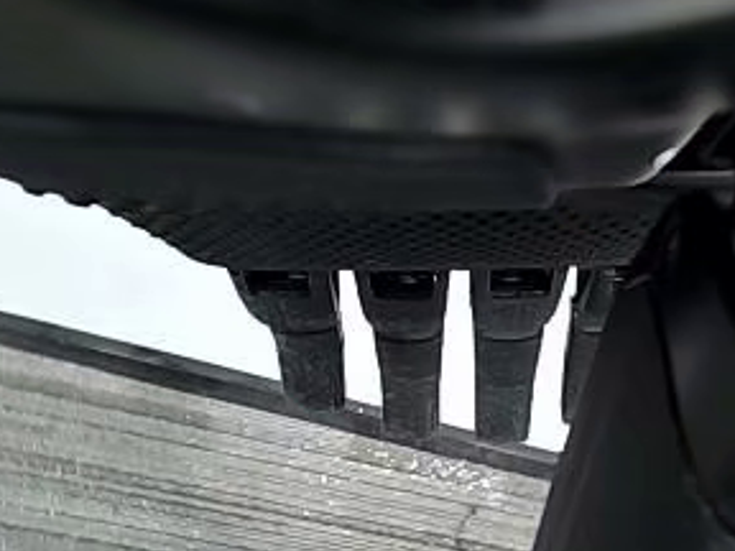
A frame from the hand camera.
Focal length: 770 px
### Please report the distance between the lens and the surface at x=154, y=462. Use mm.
roughly 576 mm

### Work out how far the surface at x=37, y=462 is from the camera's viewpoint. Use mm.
roughly 578 mm

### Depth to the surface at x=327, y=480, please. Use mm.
roughly 572 mm

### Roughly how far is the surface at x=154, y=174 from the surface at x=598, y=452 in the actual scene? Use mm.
roughly 43 mm

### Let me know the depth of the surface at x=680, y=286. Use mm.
roughly 59 mm

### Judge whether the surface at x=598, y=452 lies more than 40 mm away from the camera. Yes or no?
yes

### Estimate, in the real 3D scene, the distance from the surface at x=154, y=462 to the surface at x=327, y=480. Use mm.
roughly 125 mm

